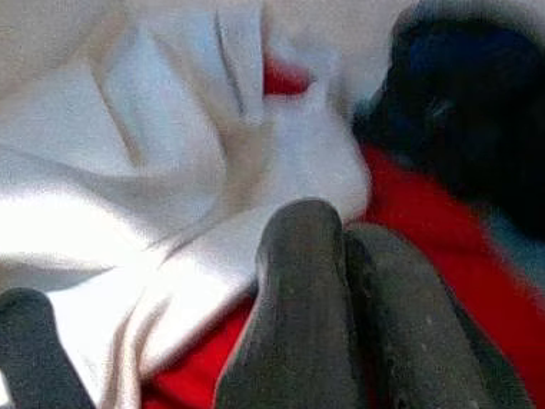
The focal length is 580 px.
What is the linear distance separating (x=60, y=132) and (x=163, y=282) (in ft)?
0.224

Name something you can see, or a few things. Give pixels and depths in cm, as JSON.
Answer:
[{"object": "white garment", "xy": [126, 178], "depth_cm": 20.0}]

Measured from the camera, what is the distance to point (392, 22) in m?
0.248

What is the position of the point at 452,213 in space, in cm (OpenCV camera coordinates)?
(7.0, 0.4, 22.2)

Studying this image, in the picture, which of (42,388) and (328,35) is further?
(328,35)

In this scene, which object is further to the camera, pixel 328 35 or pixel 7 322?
pixel 328 35

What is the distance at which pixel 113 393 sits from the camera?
0.594 ft

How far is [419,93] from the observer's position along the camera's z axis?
9.30 inches

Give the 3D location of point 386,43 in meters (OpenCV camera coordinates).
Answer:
(0.051, -0.072, 0.257)

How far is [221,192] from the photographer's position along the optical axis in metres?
0.214

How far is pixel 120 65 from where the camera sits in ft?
0.792

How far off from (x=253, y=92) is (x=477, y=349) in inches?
7.79

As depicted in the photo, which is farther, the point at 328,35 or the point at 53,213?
the point at 328,35

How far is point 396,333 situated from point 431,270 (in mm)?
13

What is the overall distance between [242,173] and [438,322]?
0.165m

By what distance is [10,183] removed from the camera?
19.3 centimetres

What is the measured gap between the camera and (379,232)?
85 mm

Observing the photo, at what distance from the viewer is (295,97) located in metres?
0.254
